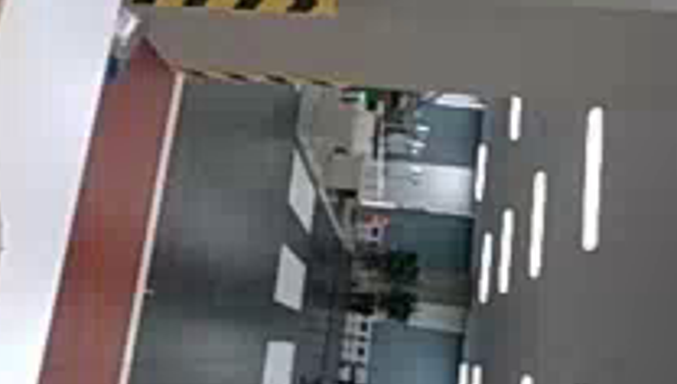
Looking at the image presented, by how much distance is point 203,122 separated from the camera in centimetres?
387.4

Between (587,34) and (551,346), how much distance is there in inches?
228.19

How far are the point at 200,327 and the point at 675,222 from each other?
116.72 inches

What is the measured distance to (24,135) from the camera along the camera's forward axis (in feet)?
1.714

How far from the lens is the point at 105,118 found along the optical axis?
8.498ft

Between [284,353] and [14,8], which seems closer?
[14,8]

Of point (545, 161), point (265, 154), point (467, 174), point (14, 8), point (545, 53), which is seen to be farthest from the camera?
point (467, 174)

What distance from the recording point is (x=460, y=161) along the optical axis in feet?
48.065

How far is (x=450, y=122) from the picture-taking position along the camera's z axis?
14.608 metres

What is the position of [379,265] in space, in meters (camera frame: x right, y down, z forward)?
(0.776, 1.514, 15.149)

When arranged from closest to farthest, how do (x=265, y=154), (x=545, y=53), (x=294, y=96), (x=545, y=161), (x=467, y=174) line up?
(x=545, y=53)
(x=265, y=154)
(x=294, y=96)
(x=545, y=161)
(x=467, y=174)

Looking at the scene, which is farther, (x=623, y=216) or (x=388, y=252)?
(x=388, y=252)

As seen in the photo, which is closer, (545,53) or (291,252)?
(545,53)

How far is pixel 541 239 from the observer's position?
8753 millimetres

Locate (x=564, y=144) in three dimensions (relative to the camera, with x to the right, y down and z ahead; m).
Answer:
(2.400, -0.524, 8.080)

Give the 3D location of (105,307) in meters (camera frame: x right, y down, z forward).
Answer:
(-0.954, 0.474, 2.807)

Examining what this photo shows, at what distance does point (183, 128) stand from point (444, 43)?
153.2 cm

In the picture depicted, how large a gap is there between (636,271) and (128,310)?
12.044 ft

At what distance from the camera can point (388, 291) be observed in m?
15.129

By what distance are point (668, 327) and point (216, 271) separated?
2.742 meters

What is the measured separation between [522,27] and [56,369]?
6.499 feet

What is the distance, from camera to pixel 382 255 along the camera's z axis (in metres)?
15.297

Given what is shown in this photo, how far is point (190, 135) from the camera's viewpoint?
3.675 metres
